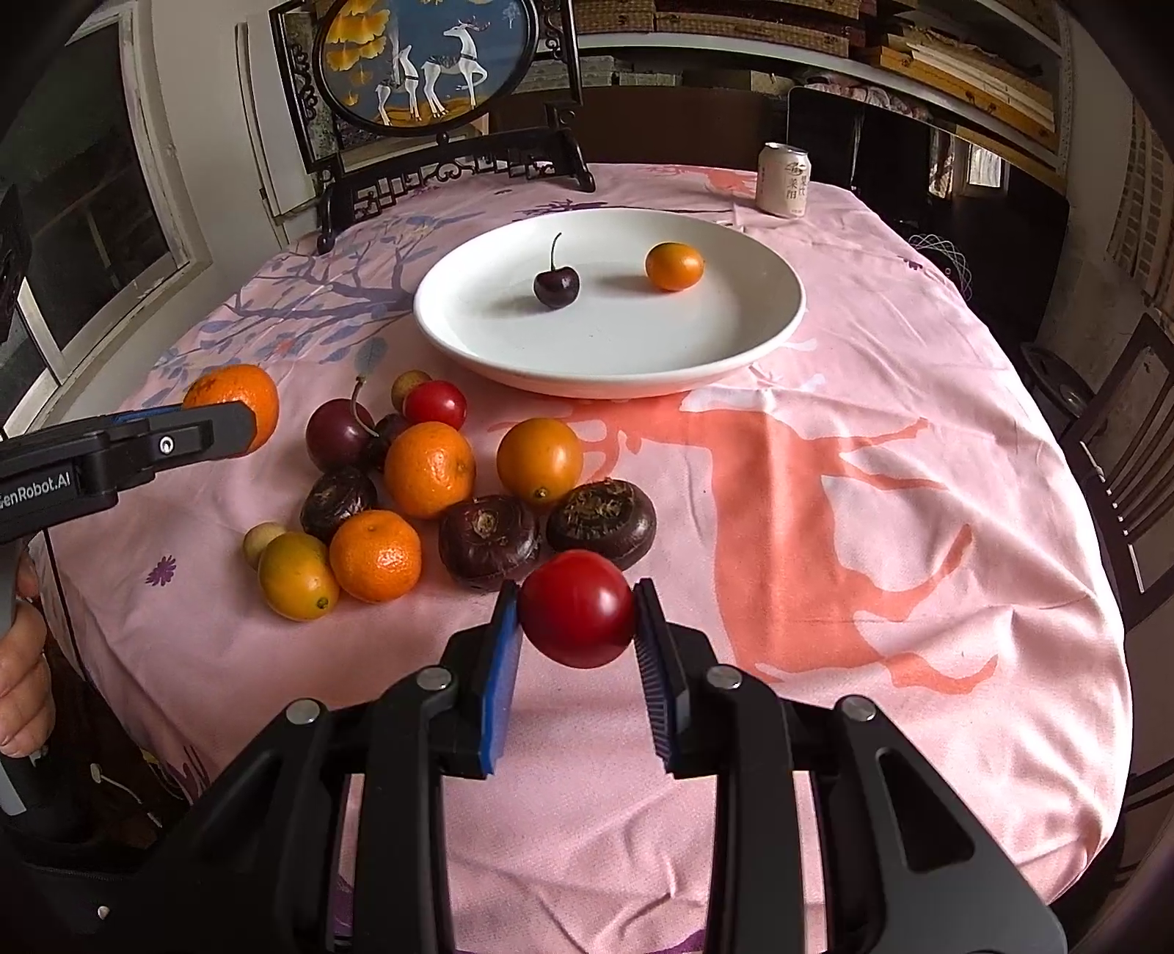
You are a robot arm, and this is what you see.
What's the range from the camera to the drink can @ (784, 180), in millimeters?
400 mm
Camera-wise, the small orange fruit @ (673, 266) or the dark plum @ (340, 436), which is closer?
The dark plum
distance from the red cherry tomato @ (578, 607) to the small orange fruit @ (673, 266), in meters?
0.249 m
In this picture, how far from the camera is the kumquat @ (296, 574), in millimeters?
147 mm
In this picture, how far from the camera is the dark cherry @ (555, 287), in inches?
10.8 in
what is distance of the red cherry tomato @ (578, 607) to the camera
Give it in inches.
4.2 in
